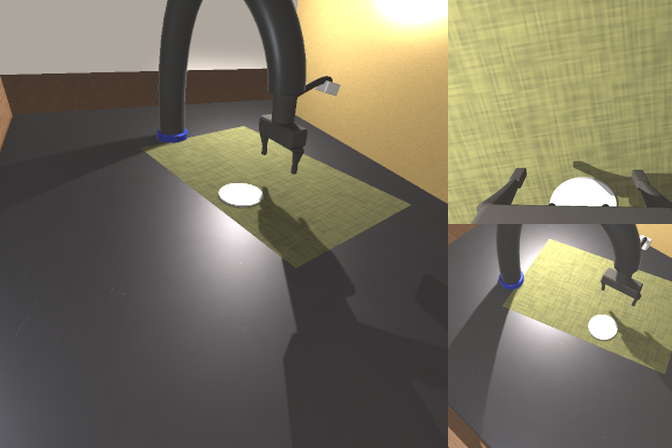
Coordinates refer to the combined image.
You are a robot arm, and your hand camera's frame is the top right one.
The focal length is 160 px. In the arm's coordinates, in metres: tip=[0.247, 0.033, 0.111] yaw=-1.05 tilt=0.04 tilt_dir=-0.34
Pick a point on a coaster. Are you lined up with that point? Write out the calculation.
Coaster: at (583, 193)
Going straight down, the gripper lands at: (578, 146)
Error right in the picture ≈ 0.009 m
Error up in the picture ≈ -0.071 m
Picture right, in the arm's axes = (cos(yaw), sin(yaw)) = (cos(-1.05), sin(-1.05)) = (0.498, -0.867)
Picture up, in the arm's axes = (-sin(yaw), cos(yaw)) = (0.867, 0.498)
Move = error right × picture right + error up × picture up = 0.009 × (0.498, -0.867) + (-0.071) × (0.867, 0.498) = (-0.057, -0.043) m
Target = tip + move = (0.247, 0.033) + (-0.057, -0.043) = (0.190, -0.010) m
Distance to move = √((-0.057)² + (-0.043)²) = 0.071 m
Lined up (within 0.02 m)? 0.071 ≥ 0.02, so no
